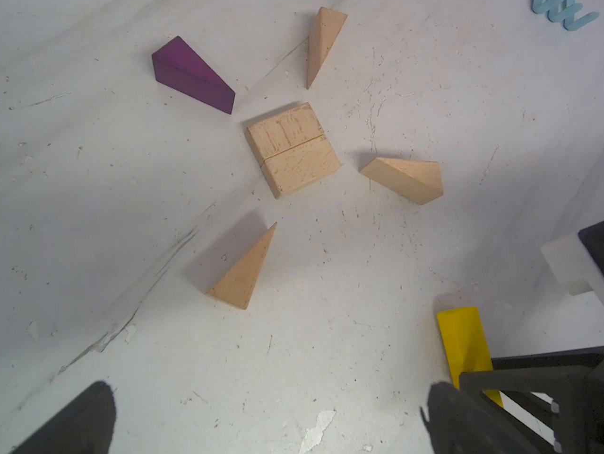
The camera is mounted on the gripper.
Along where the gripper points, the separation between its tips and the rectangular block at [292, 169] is 0.173 m.
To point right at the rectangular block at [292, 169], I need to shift 0.014 m right and 0.010 m up.
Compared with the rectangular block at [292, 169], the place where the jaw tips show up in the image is lower.
